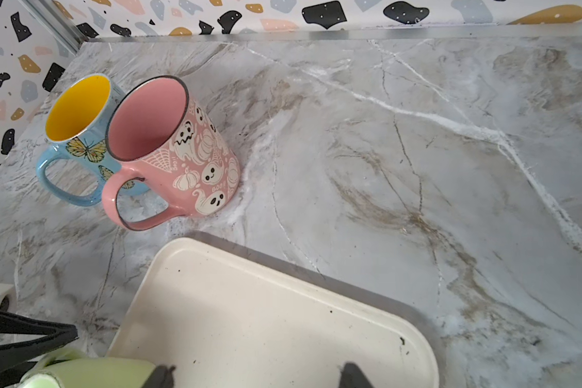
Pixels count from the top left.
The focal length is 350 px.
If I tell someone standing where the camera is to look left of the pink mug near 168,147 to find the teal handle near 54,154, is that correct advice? Yes.
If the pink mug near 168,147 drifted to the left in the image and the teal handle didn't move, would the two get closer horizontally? Yes.
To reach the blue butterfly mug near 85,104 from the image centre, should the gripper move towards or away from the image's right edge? Away from.
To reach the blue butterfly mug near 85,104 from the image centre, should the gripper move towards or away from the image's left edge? Towards.
